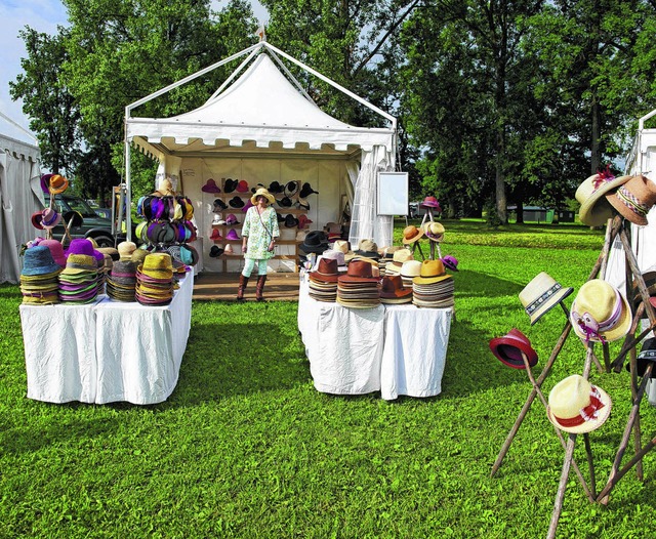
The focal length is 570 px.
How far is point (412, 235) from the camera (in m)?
7.461
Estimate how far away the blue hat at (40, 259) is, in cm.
421.9
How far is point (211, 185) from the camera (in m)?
10.906
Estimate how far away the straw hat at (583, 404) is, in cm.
254.9
